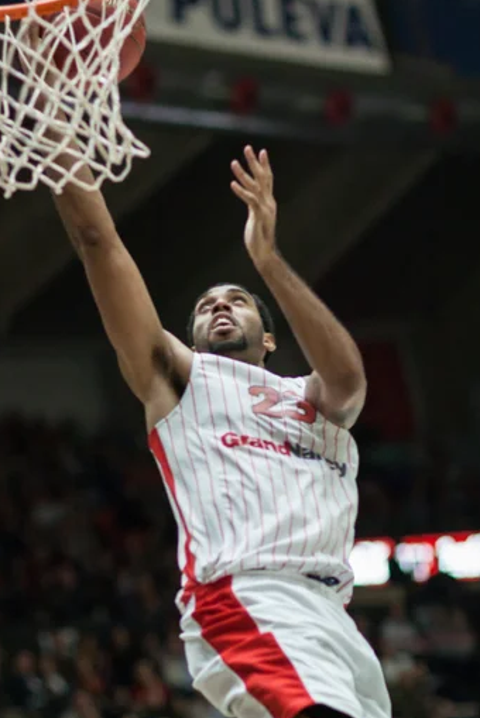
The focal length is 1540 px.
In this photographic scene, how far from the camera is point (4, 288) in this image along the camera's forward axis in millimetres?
17647

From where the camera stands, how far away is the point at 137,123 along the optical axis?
1332 cm

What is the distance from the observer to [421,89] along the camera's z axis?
13801mm

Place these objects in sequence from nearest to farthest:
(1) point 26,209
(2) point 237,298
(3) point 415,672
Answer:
1. (2) point 237,298
2. (3) point 415,672
3. (1) point 26,209

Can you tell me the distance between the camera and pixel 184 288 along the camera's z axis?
18.7 meters

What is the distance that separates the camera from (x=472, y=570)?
1799cm

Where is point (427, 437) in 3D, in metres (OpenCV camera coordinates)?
(2.58, 1.09, 21.26)

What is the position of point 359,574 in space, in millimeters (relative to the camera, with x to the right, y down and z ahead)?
(1349, 2443, 17421)

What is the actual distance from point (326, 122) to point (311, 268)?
5534 millimetres

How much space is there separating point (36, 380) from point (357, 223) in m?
4.34

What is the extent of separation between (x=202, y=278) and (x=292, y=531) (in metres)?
14.8

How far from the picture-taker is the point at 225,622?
13.1ft

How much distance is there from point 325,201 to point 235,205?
47.8 inches

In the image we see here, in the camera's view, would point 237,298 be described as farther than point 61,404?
No

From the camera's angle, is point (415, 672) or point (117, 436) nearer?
point (415, 672)

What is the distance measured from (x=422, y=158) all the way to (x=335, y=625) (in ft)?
47.6

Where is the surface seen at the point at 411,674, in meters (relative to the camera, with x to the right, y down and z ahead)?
(1.49, 2.74, 13.34)

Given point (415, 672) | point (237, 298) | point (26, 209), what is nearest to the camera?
point (237, 298)

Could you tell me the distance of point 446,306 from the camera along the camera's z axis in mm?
21445

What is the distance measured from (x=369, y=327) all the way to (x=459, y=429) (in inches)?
74.2

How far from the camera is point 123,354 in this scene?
4.18 m

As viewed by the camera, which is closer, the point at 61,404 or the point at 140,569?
the point at 140,569

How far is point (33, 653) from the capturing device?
11729 mm
